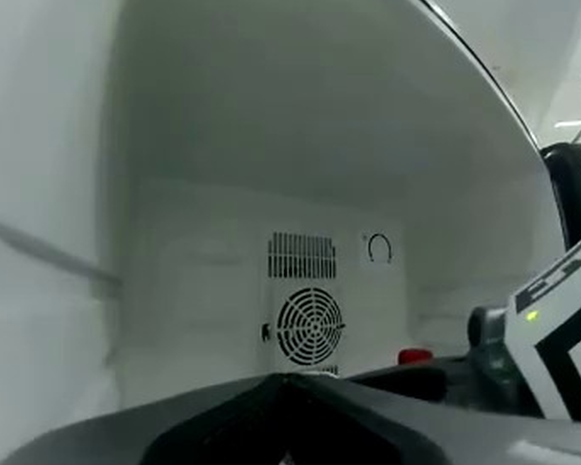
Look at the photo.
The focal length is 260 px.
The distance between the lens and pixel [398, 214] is 0.343 m.
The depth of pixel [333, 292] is 0.285 m.
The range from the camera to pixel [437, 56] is 0.110 m.
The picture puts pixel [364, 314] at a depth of 0.300 m.
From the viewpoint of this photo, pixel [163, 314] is 0.193 m away.
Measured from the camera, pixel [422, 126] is 0.170 m away.
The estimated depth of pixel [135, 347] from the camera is 0.174 m.
